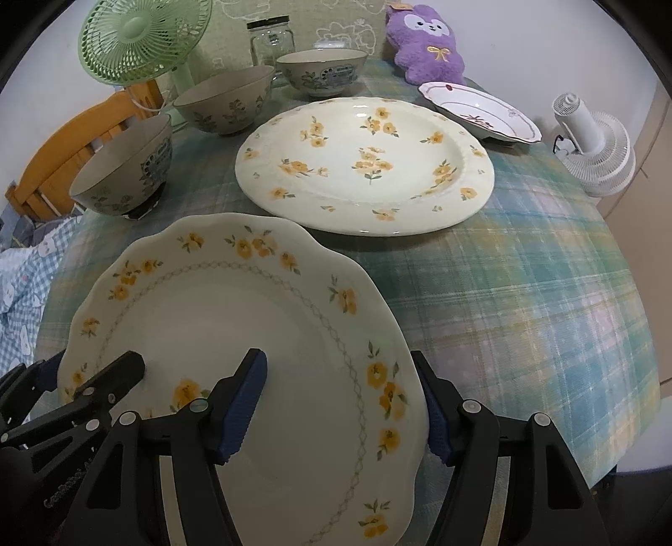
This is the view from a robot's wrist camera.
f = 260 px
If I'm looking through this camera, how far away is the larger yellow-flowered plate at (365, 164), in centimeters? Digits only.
20.2
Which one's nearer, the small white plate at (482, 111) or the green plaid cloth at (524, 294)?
green plaid cloth
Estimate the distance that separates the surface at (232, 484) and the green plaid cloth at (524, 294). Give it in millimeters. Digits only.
213
